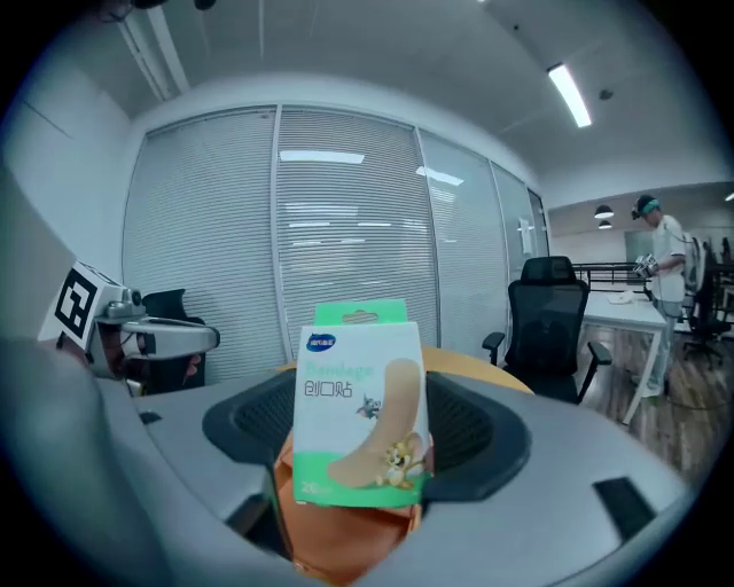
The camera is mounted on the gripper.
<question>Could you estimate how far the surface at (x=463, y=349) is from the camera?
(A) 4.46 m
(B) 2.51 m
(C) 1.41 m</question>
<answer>C</answer>
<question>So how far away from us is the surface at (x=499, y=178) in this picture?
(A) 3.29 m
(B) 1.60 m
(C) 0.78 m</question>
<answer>B</answer>
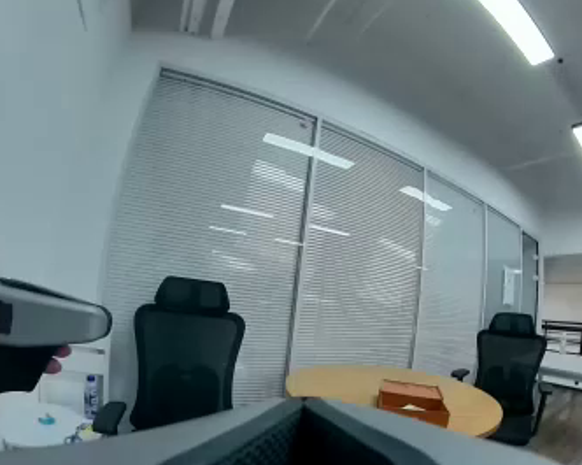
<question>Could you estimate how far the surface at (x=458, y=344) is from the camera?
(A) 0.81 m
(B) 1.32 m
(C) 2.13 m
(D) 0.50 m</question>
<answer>C</answer>
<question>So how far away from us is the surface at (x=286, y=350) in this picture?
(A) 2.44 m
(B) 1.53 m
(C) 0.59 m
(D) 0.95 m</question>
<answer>B</answer>
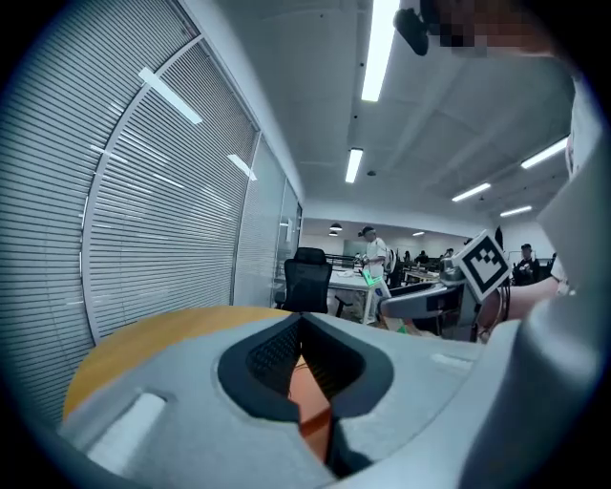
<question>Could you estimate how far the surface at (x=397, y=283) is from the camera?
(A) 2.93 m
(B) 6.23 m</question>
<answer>A</answer>
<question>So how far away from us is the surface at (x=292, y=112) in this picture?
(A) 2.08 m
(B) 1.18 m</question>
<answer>A</answer>
